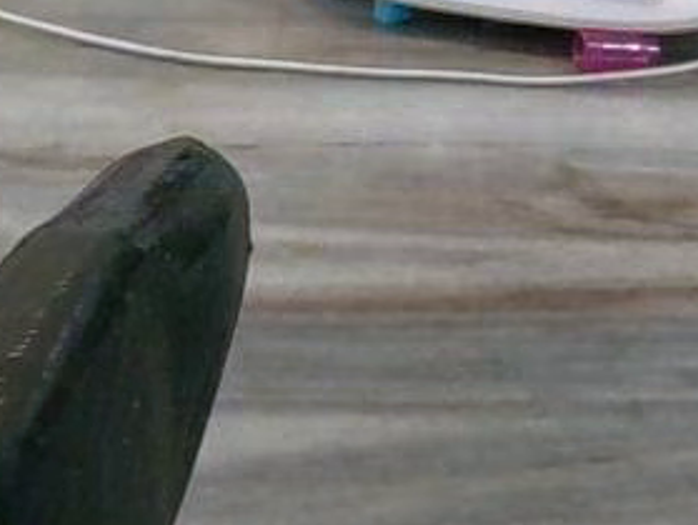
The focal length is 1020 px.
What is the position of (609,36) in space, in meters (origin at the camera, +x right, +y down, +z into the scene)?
(0.109, -0.095, 0.408)

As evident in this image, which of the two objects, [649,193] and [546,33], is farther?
[546,33]

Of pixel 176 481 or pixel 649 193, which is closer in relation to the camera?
pixel 176 481

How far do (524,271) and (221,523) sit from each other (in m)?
0.12

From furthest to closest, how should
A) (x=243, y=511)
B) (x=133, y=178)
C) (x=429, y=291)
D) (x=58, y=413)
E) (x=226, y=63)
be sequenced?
(x=226, y=63) → (x=429, y=291) → (x=243, y=511) → (x=133, y=178) → (x=58, y=413)

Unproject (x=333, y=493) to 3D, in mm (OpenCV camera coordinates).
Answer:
(-3, 49, 228)

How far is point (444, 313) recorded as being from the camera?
0.28 metres

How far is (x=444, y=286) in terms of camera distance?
0.943ft

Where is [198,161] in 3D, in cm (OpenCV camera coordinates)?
(-1.3, -0.9, 9.4)

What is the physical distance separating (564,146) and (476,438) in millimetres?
149

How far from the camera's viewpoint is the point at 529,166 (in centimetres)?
34.4

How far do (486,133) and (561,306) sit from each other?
0.10 meters

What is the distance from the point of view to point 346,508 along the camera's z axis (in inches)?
8.84

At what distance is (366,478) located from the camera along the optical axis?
0.23 meters

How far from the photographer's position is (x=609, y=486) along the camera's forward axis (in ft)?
0.76

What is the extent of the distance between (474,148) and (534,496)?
0.502ft

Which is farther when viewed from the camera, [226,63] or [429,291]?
[226,63]

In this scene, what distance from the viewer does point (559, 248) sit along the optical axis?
305 millimetres

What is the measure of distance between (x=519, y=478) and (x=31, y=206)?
0.534 feet

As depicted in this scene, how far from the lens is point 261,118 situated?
360mm

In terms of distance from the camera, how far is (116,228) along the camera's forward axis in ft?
0.26

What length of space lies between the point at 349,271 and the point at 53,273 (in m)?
0.22

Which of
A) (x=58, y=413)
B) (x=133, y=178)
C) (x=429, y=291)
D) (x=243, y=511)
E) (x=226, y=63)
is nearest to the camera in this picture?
(x=58, y=413)
